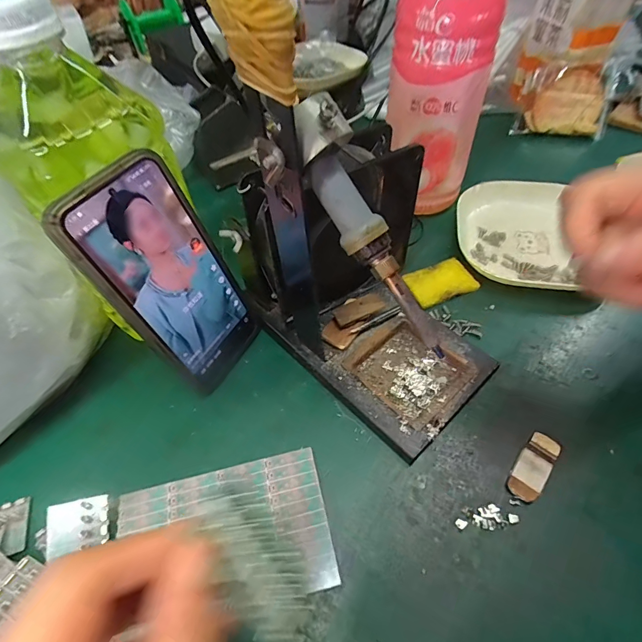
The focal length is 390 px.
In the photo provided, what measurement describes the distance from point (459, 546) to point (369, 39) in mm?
740

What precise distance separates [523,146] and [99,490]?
23.04 inches

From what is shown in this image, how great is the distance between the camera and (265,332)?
331 mm

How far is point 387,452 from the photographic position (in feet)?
0.869

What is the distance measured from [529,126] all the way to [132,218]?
1.597ft

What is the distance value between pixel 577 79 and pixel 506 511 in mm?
496

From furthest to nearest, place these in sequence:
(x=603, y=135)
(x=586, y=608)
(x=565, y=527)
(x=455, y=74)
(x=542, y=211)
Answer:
(x=603, y=135)
(x=542, y=211)
(x=455, y=74)
(x=565, y=527)
(x=586, y=608)

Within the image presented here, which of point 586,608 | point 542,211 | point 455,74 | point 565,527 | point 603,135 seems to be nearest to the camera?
point 586,608

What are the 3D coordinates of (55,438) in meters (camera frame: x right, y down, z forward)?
(-0.196, 0.087, 0.289)

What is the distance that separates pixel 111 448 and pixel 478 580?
9.93 inches

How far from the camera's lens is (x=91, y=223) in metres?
0.209

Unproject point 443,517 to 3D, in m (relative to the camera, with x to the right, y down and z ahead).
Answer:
(0.075, 0.120, 0.239)

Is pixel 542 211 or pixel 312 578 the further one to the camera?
pixel 542 211

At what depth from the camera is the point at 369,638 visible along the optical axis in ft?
0.680

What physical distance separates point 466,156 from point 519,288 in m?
0.136

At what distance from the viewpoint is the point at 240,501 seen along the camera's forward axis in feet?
0.813

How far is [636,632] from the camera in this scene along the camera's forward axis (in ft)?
0.657

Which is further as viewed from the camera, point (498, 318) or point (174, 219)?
point (498, 318)

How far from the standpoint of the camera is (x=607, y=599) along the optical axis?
209 millimetres

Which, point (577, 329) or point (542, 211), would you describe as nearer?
point (577, 329)

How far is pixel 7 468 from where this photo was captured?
275 millimetres

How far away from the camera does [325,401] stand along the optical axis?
0.290 metres

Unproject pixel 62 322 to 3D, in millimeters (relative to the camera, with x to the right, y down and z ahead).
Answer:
(-175, 1, 264)
